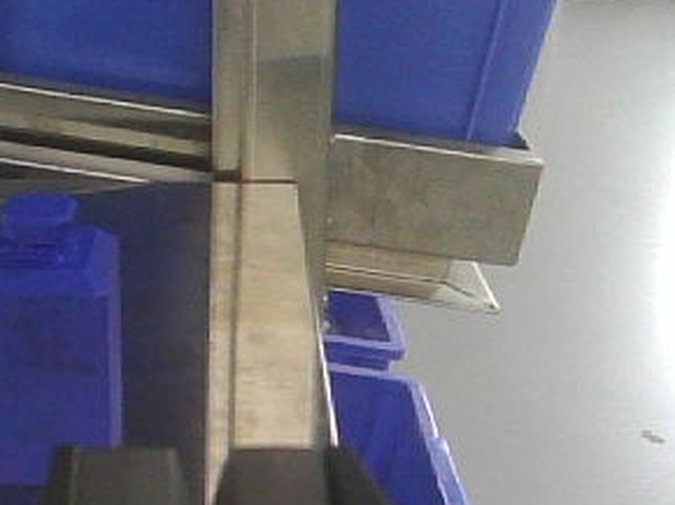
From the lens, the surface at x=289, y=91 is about 59.9 centimeters away.
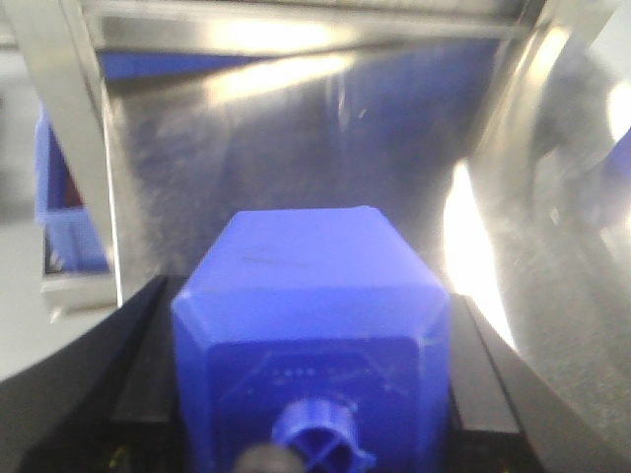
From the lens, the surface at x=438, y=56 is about 60.4 centimeters away.
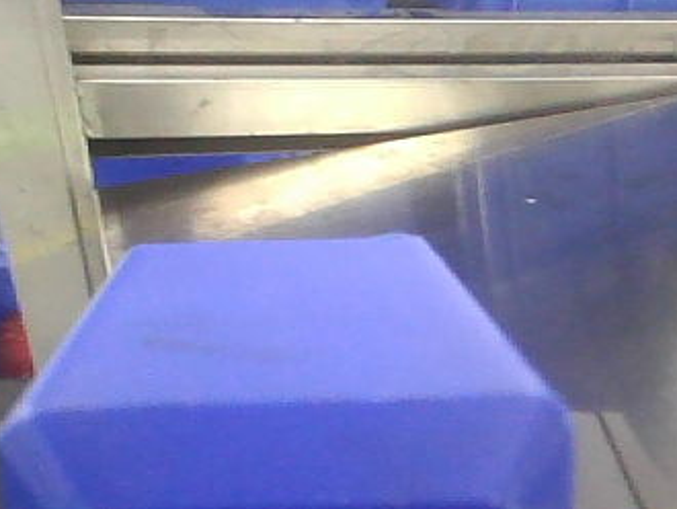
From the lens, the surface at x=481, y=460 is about 6.9 centimeters away.
